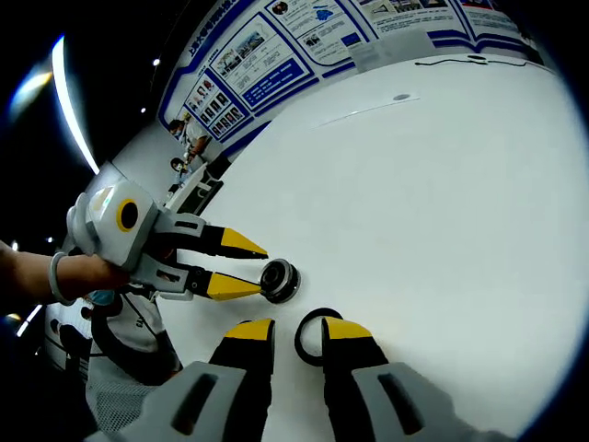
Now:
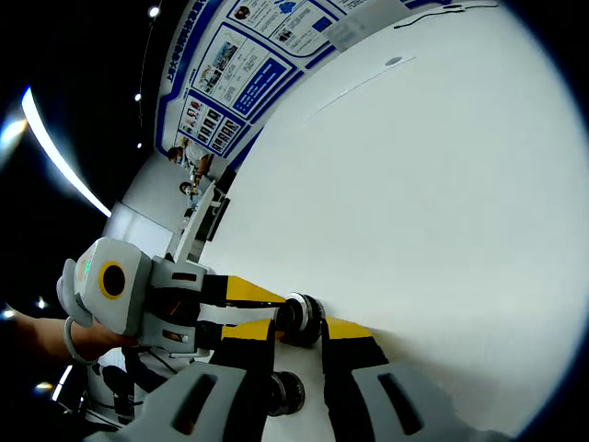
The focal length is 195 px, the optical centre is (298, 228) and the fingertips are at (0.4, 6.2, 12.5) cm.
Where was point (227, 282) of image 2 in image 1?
[223, 232]
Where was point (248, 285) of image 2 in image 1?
[239, 237]
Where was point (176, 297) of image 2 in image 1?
[175, 243]
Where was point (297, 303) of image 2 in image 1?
[282, 266]
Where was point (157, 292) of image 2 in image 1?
[159, 236]
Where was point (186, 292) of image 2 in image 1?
[186, 237]
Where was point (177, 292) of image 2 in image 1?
[178, 237]
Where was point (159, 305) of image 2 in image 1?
[157, 248]
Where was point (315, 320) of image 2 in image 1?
[292, 282]
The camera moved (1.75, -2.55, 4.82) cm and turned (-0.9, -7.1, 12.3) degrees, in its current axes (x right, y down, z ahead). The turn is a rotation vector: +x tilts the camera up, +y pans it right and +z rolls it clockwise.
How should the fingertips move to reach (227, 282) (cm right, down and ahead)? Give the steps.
Match in image 1: (223, 232)
Lens distortion: small
Without the rotation = (223, 232) rotated by (0.9, 7.1, -12.3) degrees = (252, 242)
Shift in y = 242 − 282 = -40 px
Pixels from centre = 242 − 228 = 14 px
Depth = (focal length × move down − pixels from centre × move ahead) ÷ shift = (195 × (-2.55) − 14 × 4.82) ÷ (-40) = (-497.25 − 67.48) ÷ (-40) = -564.73 ÷ (-40) = 14.1 cm
Right of the camera ≈ -5.5 cm
Down from the camera ≈ 4.2 cm
Offset = (right, down, depth) − fingertips = (-5.5, 4.2, 14.1) − (0.4, 6.2, 12.5) = (-5.9, -2.0, 1.6) cm
Between the fingers? no
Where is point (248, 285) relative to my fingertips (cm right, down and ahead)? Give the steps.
Match in image 1: (239, 237)
Lens distortion: small
Without the rotation = (239, 237) rotated by (0.9, 7.1, -12.3) degrees = (267, 243)
Shift in y = 243 − 285 = -42 px
Pixels from centre = 243 − 228 = 15 px
Depth = (focal length × move down − pixels from centre × move ahead) ÷ shift = (195 × (-2.55) − 15 × 4.82) ÷ (-42) = (-497.25 − 72.3) ÷ (-42) = -569.55 ÷ (-42) = 13.6 cm
Right of the camera ≈ -3.7 cm
Down from the camera ≈ 4.2 cm
Offset = (right, down, depth) − fingertips = (-3.7, 4.2, 13.6) − (0.4, 6.2, 12.5) = (-4.1, -2.0, 1.1) cm
Between the fingers? no
